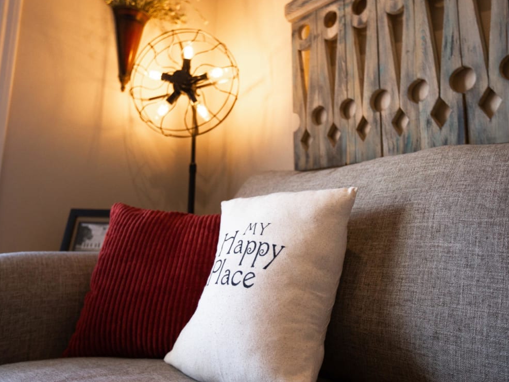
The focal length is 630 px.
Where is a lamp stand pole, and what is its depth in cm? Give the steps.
Position in the image: (192, 165)
Endpoints: (191, 212), (193, 106)
Span in the image = sqrt((193 - 191)^2 + (212 - 106)^2) = 106 px
Physical span: about 42.4 cm
Distance from the camera = focal length * physical span / span in the image = 630 * 42.4 / 106 = 252.0 cm
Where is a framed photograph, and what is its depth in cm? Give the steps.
Position in the image: (85, 230)
Endpoints: (62, 250), (108, 209)
Span in the image = sqrt((108 - 62)^2 + (250 - 209)^2) = 62 px
Physical span: about 23.1 cm
Distance from the camera = focal length * physical span / span in the image = 630 * 23.1 / 62 = 234.7 cm
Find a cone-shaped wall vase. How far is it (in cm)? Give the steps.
Position in the image: (128, 38)
Endpoints: (123, 90), (130, 6)
Span in the image = sqrt((130 - 123)^2 + (90 - 6)^2) = 84 px
Physical span: about 34.6 cm
Distance from the camera = focal length * physical span / span in the image = 630 * 34.6 / 84 = 259.5 cm
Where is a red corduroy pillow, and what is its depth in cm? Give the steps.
Position in the image: (145, 282)
Endpoints: (97, 355), (189, 214)
Span in the image = sqrt((189 - 97)^2 + (355 - 214)^2) = 168 px
Physical span: about 45.2 cm
Distance from the camera = focal length * physical span / span in the image = 630 * 45.2 / 168 = 169.5 cm
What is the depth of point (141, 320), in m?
1.654
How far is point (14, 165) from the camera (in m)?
2.309
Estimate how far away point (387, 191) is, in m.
1.563
